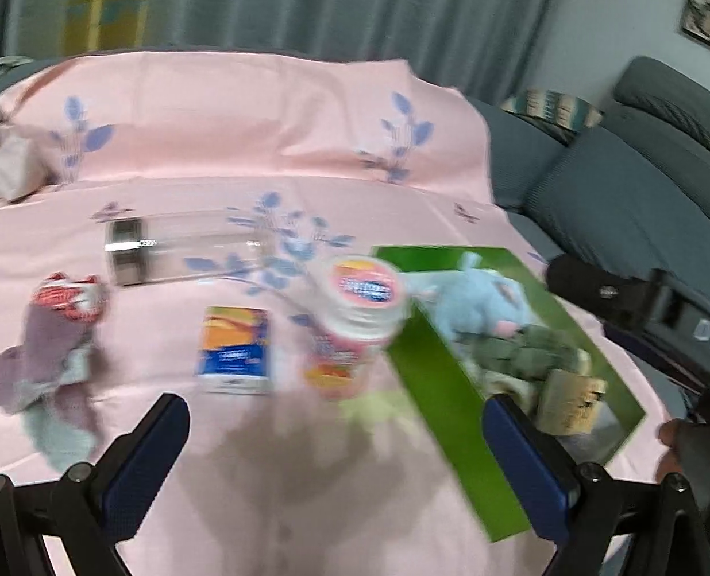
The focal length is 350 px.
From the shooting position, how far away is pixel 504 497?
0.623 ft

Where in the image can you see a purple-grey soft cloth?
(50, 358)

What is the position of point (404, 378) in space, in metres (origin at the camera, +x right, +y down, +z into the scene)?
(0.043, 0.078, 0.294)

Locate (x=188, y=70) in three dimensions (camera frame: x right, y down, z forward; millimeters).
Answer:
(-267, -360, 450)

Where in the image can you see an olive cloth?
[527,358]

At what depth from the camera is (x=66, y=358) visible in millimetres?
182

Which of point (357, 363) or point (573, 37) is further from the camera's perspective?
point (573, 37)

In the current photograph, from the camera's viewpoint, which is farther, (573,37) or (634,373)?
(573,37)

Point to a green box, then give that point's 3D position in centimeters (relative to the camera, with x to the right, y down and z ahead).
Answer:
(454,403), at (7.2, 8.3, 23.8)

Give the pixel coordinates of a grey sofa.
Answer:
(653, 197)

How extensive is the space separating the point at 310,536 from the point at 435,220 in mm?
498

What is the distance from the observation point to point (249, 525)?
18.0cm

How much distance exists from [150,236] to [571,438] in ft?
1.40

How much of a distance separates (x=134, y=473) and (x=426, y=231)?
0.51m

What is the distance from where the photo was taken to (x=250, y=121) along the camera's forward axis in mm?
517

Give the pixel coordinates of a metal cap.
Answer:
[127, 251]

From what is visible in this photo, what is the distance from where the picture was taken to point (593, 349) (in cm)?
30.8

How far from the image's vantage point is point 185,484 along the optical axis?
0.19 m

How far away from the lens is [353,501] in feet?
0.69

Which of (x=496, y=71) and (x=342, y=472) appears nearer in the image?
(x=342, y=472)

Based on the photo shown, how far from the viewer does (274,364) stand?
28.5 cm

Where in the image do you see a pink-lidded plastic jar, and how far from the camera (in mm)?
(363, 311), 212 mm

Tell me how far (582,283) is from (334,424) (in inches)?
8.04
